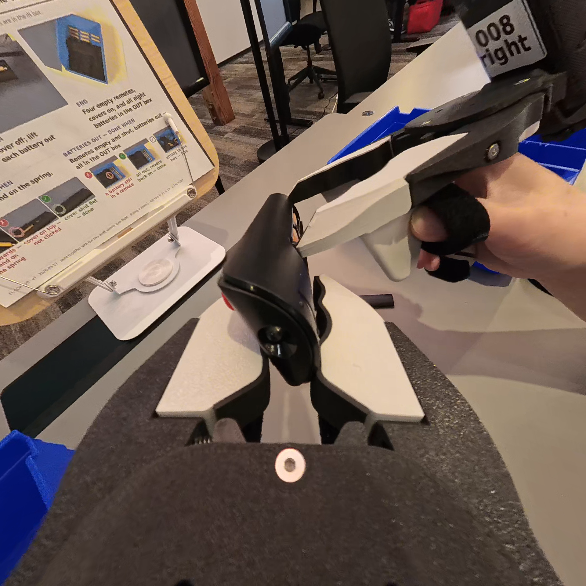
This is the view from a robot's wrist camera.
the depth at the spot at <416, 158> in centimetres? 11.6 cm
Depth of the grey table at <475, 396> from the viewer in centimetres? 26.2 cm
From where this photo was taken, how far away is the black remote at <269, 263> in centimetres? 7.4 cm
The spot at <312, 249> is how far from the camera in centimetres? 11.9 cm
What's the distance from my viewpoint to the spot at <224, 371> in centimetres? 7.3 cm
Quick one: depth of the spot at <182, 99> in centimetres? 31.5 cm
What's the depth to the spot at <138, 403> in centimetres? 6.4 cm
